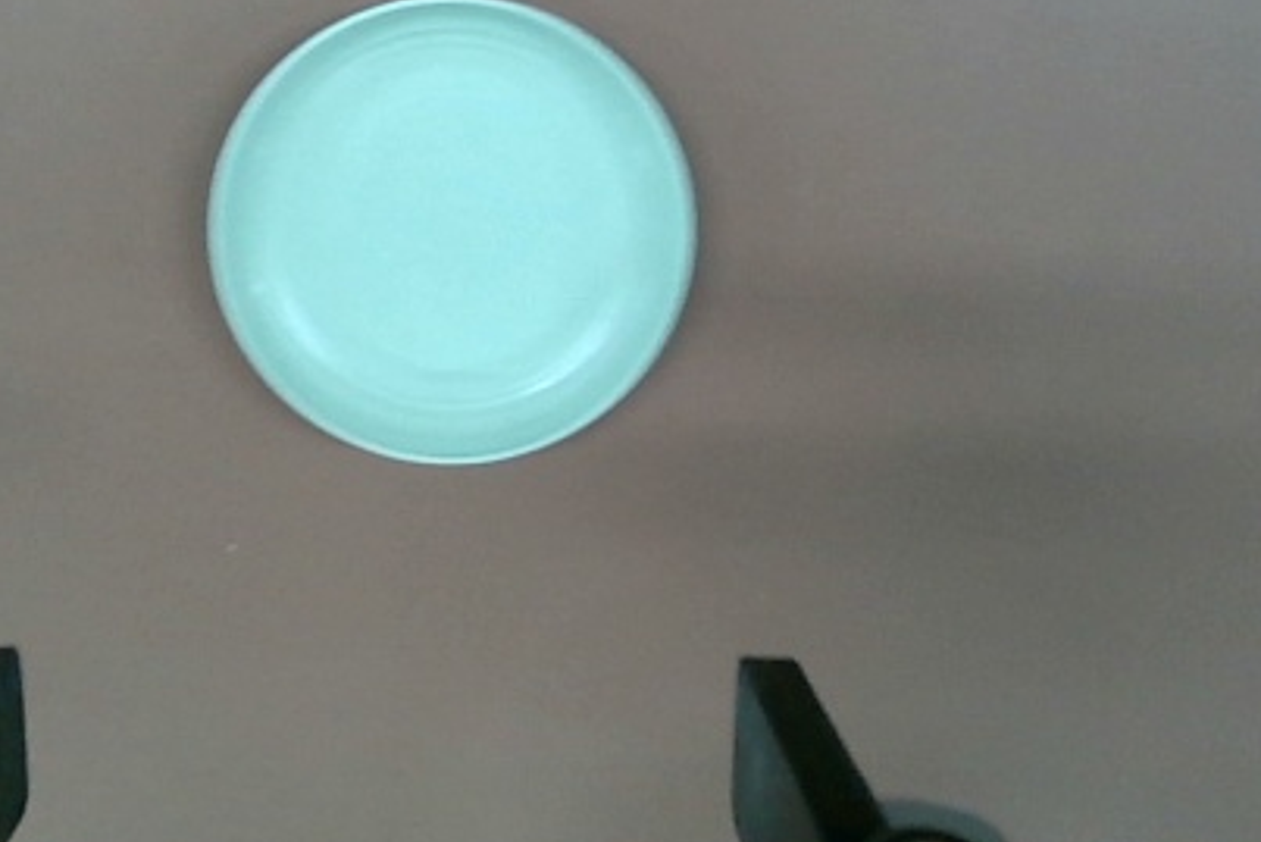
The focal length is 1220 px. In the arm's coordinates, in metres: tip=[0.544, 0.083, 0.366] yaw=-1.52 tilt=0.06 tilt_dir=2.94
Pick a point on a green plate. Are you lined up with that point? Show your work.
Green plate: pixel (452, 214)
Spot straight below the gripper: (449, 234)
Offset right in the image ≈ 0.001 m
Offset up in the image ≈ 0.009 m
Image right, in the arm's axes = (cos(yaw), sin(yaw)) = (cos(-1.52), sin(-1.52)) = (0.051, -0.999)
Image up, in the arm's axes = (-sin(yaw), cos(yaw)) = (0.999, 0.051)
Move = offset right · image right + offset up · image up = 0.001 · (0.051, -0.999) + 0.009 · (0.999, 0.051) = (0.009, -0.001) m
New position = tip + move = (0.544, 0.083) + (0.009, -0.001) = (0.553, 0.082) m
Length of the move = √(0.009² + (-0.001)²) = 0.009 m
Lined up (within 0.02 m)? 0.009 < 0.02, so yes
